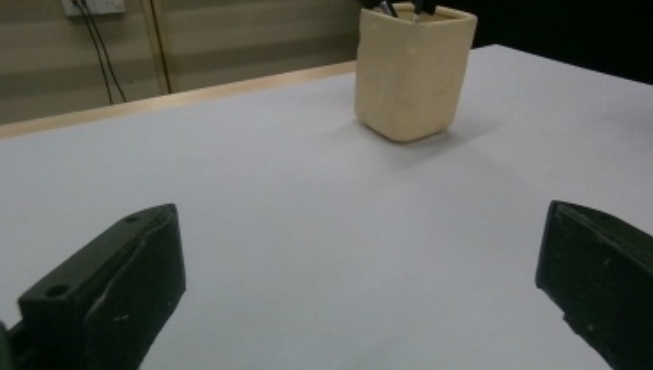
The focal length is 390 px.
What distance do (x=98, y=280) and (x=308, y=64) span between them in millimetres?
1861

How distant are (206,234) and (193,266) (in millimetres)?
29

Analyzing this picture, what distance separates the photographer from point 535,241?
25.8cm

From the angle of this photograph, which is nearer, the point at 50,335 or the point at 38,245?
the point at 50,335

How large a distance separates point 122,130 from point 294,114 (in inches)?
6.74

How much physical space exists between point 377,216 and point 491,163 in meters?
0.14

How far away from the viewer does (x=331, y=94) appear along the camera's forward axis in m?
0.47

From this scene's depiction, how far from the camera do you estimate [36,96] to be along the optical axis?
1207mm

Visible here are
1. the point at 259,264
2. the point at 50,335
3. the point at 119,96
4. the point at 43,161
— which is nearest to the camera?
the point at 50,335

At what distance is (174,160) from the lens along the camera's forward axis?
0.33 meters

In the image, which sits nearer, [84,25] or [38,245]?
[38,245]

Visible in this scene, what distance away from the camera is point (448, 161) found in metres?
0.34

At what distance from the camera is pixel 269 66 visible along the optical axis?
67.08 inches

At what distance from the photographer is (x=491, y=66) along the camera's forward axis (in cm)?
58.5

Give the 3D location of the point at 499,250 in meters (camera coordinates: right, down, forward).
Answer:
(0.113, 0.043, 0.250)

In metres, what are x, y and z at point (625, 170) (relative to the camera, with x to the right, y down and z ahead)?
(0.265, -0.012, 0.340)

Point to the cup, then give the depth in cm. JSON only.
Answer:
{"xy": [411, 71], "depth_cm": 32.2}

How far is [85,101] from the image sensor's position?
129.7 centimetres
